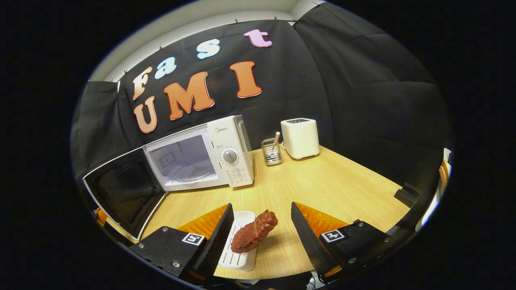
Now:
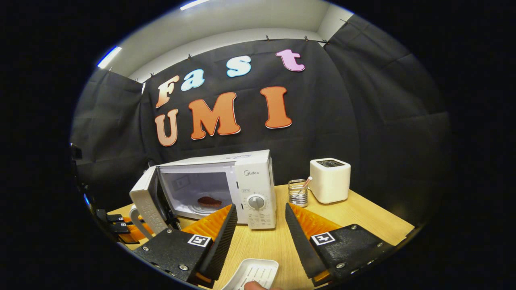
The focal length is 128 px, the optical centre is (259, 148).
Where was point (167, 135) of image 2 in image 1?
[148, 122]
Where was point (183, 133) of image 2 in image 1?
[162, 117]
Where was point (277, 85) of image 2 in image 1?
[245, 60]
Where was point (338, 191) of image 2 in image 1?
[308, 146]
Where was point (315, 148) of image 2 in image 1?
[286, 112]
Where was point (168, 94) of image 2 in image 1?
[143, 85]
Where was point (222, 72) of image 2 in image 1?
[192, 56]
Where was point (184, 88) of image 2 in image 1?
[157, 76]
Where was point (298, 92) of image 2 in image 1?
[266, 64]
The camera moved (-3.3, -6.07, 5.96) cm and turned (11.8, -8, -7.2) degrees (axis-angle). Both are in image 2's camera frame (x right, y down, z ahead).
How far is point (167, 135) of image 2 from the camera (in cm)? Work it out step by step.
Match in image 1: (148, 122)
Lens distortion: too large to triangulate
Estimated depth ~ 77.5 cm
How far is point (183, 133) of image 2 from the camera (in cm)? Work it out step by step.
Match in image 1: (162, 117)
Lens distortion: too large to triangulate
Estimated depth ~ 77.4 cm
